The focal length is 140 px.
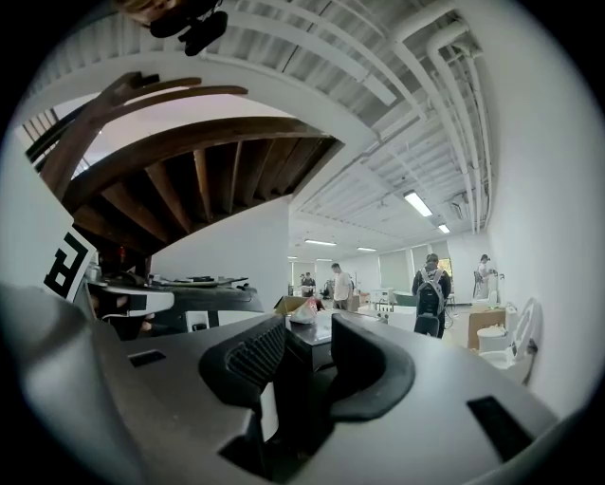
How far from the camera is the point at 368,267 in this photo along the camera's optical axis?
5823 mm

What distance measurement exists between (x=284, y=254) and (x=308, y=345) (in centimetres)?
175.0

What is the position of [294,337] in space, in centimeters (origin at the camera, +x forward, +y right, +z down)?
(68.1, -4.4, 50.5)

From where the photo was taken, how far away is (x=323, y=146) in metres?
1.493

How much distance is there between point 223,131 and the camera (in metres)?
0.666

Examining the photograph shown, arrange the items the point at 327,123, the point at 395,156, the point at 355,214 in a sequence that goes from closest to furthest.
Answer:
the point at 327,123 < the point at 395,156 < the point at 355,214

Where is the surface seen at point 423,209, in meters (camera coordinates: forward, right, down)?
(2.153, 2.243, -0.623)

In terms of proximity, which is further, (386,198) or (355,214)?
(355,214)

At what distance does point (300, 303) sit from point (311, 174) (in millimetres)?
1676

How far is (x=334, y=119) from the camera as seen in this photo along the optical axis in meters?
1.003

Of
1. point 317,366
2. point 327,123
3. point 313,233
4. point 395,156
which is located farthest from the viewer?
point 313,233

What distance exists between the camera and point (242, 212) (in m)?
1.959

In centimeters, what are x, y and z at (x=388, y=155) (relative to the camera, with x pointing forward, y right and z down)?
(157.9, 114.9, -117.8)

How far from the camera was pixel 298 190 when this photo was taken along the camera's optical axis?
2.199 metres

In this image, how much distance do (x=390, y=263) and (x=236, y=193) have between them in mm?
6305

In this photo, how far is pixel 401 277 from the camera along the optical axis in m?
5.191

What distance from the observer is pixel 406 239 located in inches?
197.26

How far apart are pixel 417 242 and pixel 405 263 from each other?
1021mm

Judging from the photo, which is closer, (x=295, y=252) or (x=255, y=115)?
(x=255, y=115)

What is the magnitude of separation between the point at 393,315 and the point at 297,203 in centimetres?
324.9

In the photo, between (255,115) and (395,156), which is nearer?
(255,115)

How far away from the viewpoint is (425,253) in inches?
183.76

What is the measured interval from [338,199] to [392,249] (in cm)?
446.4
